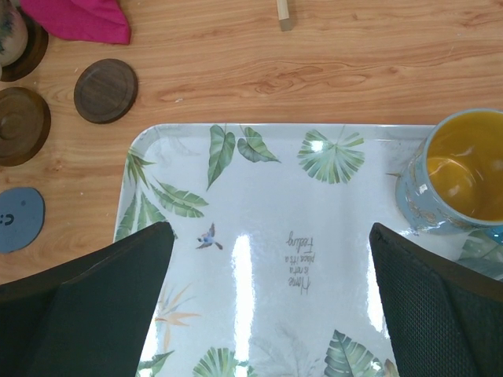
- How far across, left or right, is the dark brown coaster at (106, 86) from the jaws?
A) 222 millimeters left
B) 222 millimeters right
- A) 222 millimeters left
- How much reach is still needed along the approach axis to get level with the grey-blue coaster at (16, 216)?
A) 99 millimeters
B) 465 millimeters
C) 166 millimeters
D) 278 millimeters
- C) 166 millimeters
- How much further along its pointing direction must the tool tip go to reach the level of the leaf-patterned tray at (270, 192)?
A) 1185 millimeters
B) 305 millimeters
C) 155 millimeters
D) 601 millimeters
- C) 155 millimeters
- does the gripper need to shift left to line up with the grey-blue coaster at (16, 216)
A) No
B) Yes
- B) Yes
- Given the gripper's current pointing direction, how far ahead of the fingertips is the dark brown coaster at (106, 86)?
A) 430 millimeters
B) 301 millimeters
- B) 301 millimeters
